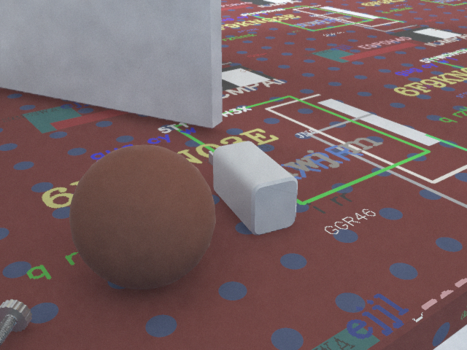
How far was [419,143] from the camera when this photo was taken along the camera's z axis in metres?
0.34

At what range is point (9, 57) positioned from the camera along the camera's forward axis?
40.5 cm

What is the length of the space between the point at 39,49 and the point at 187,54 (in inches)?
5.05

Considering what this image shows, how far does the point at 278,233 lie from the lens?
247 millimetres

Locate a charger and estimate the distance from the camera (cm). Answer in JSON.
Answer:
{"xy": [255, 187], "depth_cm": 23.3}

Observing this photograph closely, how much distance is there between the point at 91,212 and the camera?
0.18 metres

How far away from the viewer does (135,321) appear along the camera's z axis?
196 millimetres

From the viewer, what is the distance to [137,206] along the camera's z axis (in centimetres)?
18.0

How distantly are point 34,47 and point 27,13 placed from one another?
2.4 centimetres

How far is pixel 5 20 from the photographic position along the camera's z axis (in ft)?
1.28

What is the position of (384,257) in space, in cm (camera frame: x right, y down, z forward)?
(6.6, 3.7, 23.1)

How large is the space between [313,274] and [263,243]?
3.0cm

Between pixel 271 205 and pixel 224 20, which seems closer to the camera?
pixel 271 205

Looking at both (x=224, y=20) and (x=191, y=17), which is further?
(x=224, y=20)

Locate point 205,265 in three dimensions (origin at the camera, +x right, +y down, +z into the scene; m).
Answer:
(-0.012, 0.039, 0.226)

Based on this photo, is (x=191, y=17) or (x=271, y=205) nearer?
(x=271, y=205)

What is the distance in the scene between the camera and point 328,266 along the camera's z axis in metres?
0.23

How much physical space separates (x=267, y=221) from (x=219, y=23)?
0.14 m
